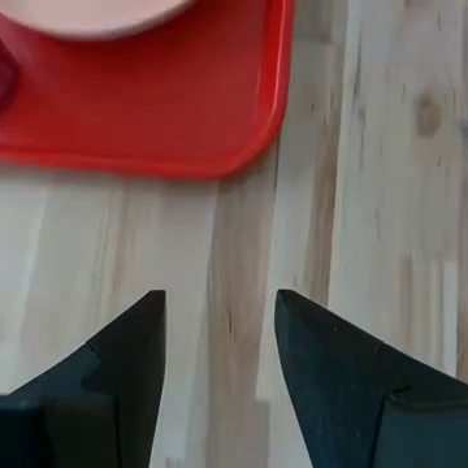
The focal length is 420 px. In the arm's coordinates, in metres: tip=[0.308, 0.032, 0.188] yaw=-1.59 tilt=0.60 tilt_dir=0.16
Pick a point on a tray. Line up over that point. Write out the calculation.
Tray: at (156, 103)
Spot straight below the gripper: (236, 330)
Offset right in the image ≈ -0.059 m
Offset up in the image ≈ 0.180 m
Image right, in the arm's axes = (cos(yaw), sin(yaw)) = (cos(-1.59), sin(-1.59)) = (-0.019, -1.000)
Image up, in the arm's axes = (-sin(yaw), cos(yaw)) = (1.000, -0.019)
Move = offset right × image right + offset up × image up = -0.059 × (-0.019, -1.000) + 0.180 × (1.000, -0.019) = (0.181, 0.056) m
Goal = tip + move = (0.308, 0.032) + (0.181, 0.056) = (0.489, 0.088) m
Distance to move = √(0.181² + 0.056²) = 0.189 m
Lined up before moving (within 0.02 m)? 0.189 ≥ 0.02, so no
